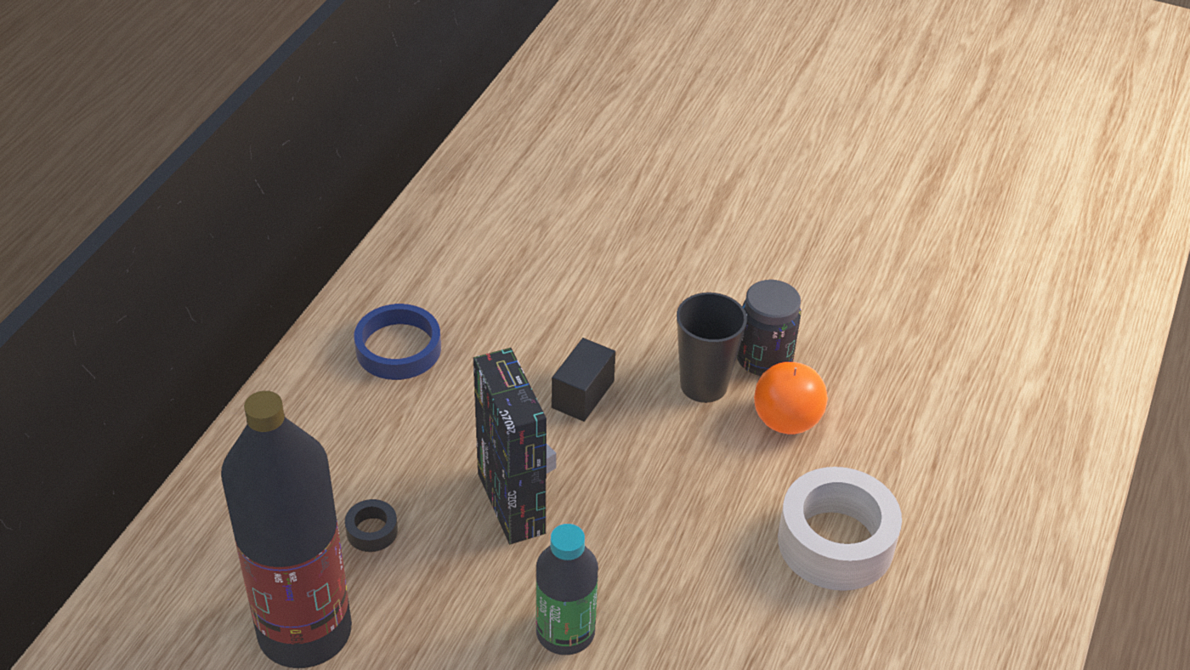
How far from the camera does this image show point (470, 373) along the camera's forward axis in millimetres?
1704

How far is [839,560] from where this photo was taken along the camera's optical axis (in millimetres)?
1484

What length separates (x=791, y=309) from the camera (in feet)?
5.418

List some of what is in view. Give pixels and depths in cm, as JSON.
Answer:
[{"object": "box", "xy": [583, 379], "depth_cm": 163.5}, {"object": "cup", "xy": [708, 356], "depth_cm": 162.1}]

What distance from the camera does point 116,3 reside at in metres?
3.763

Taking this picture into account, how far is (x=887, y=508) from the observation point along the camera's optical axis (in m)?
1.528

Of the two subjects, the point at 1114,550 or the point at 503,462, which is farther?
the point at 1114,550

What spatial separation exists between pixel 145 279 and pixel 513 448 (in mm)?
475

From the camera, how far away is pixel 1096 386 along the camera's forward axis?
1.716 metres

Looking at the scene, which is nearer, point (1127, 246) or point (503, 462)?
point (503, 462)

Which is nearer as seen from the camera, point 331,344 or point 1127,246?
point 331,344

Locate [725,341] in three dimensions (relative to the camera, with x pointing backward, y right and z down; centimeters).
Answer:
(-160.4, 13.3, 0.6)

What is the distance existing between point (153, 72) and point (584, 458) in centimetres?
230.4

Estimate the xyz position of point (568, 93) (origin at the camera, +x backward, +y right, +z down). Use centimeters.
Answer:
(-206.1, -3.5, -31.6)

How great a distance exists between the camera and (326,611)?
1399 mm

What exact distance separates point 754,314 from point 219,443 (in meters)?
0.571

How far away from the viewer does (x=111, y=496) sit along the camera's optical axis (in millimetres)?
1721

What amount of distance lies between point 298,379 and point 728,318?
1.524 ft
